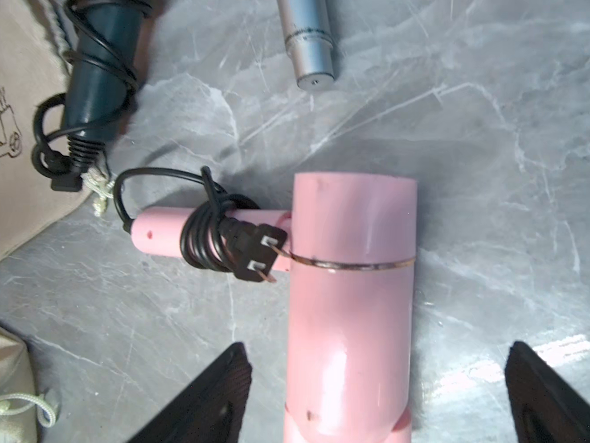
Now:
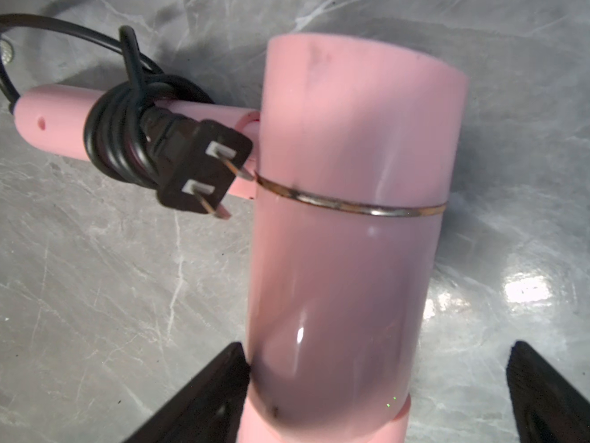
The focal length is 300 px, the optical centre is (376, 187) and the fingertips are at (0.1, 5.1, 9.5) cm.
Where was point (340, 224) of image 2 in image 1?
[344, 278]
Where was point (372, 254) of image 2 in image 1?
[366, 297]
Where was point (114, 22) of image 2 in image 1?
[192, 160]
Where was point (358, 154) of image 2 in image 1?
[350, 235]
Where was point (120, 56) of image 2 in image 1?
[199, 185]
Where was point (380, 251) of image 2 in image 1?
[371, 294]
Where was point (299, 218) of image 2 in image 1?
[318, 278]
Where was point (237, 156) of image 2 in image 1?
[278, 243]
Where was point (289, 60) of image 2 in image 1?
[306, 188]
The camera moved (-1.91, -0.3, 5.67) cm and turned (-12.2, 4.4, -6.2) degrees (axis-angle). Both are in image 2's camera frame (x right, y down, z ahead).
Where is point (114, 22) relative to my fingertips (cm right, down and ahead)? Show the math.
Same point in image 1: (192, 160)
Lens distortion: small, but non-square pixels can throw off triangulation
Depth ≈ 16.0 cm
Right of the camera ≈ -14.0 cm
Down from the camera ≈ -8.2 cm
From the fingertips = (right, down, depth) - fingertips = (-14.0, -8.2, 16.0) - (0.1, 5.1, 9.5) = (-14.1, -13.3, 6.5) cm
Between the fingers? no
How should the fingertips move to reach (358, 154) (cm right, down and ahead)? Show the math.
Same point in image 1: (350, 235)
Lens distortion: small
Corrected for the turn = (350, 235) rotated by (12.2, -4.4, 6.2) degrees = (325, 167)
Disparity in x = 325 - 358 = -33 px
Pixels from centre = 325 - 376 = -51 px
Depth = (focal length · move right - pixels from centre · move ahead) / disparity = (300 · (-1.91) - (-51) · 5.67) / (-33) = (-573 - (-289.17)) / (-33) = -283.83 / (-33) = 8.6 cm
Right of the camera = (x - centre x) · depth / focal length = (358 - 376) · 8.6 / 300 = -0.5 cm
Down from the camera = (y - centre y) · depth / focal length = (154 - 187) · 8.6 / 300 = -0.9 cm
From the fingertips = (right, down, depth) - fingertips = (-0.5, -0.9, 8.6) - (0.1, 5.1, 9.5) = (-0.6, -6.0, -0.9) cm
Between the fingers? no
